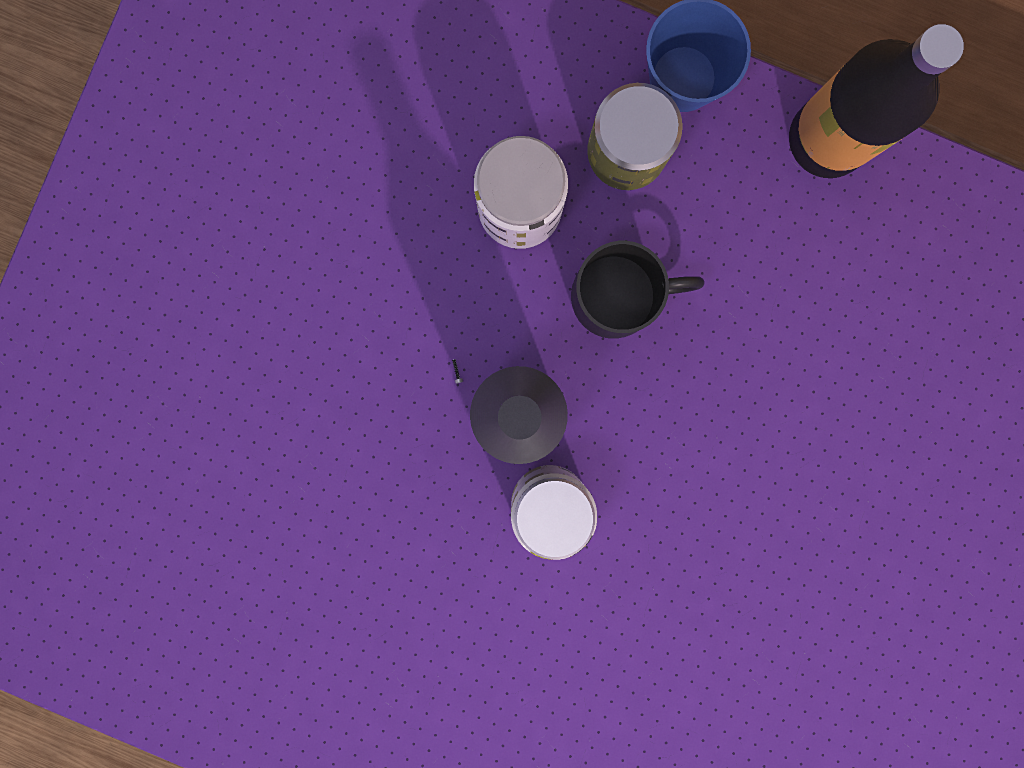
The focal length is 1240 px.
[request] the spot at [652, 8] further from lens than the cup near [697, 52]
A: No
B: Yes
[reply] B: Yes
[request] For this image, determine the depth of the bottle near [872, 102].
A: 942 mm
B: 4017 mm
C: 1946 mm
[reply] A: 942 mm
[request] Judge whether the mug near [624, 289] lies more than 800 mm away from the camera.
A: Yes
B: No
[reply] A: Yes
